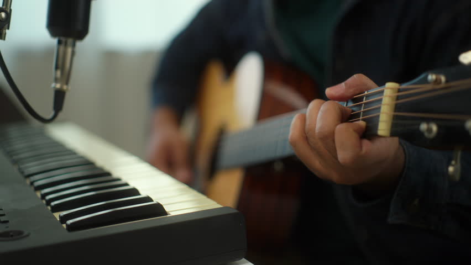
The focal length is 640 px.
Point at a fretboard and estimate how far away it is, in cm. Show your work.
Pixel: (256, 143)
Edges: (216, 160), (304, 111)
Apparent size = √((304 - 216)² + (160 - 111)²) = 101 px
Actual size ≈ 14.4 cm
Depth = focal length · actual size / apparent size = 640 · 14.4 / 101 = 91.2 cm
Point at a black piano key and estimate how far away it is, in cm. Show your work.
Pixel: (117, 216)
Edges: (65, 225), (163, 208)
Apparent size = √((163 - 65)² + (225 - 208)²) = 99 px
Actual size ≈ 8.7 cm
Depth = focal length · actual size / apparent size = 640 · 8.7 / 99 = 56.2 cm
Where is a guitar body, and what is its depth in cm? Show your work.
Pixel: (257, 180)
Edges: (244, 57), (262, 249)
Apparent size = √((262 - 244)² + (249 - 57)²) = 193 px
Actual size ≈ 31.6 cm
Depth = focal length · actual size / apparent size = 640 · 31.6 / 193 = 104.8 cm
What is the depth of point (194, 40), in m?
1.419
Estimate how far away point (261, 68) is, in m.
1.077
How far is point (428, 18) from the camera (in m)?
0.913
